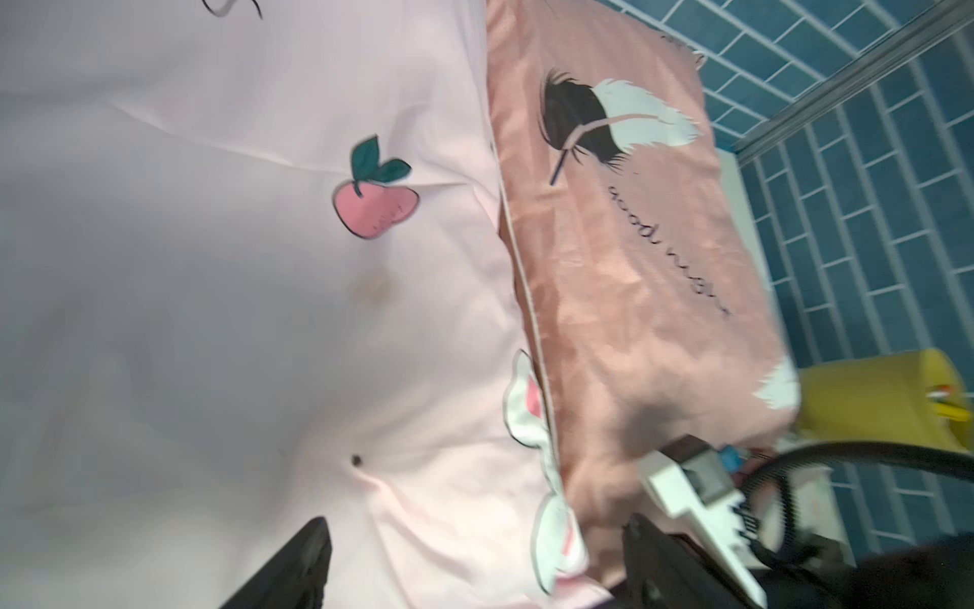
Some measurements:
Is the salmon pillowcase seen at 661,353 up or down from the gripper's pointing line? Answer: Down.
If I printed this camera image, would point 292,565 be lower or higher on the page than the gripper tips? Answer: Lower.
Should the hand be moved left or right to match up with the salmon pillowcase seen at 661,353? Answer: Right.
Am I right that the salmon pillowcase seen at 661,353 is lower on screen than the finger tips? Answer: No.
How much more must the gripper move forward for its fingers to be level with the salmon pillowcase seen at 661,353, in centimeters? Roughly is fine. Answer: 18 cm.
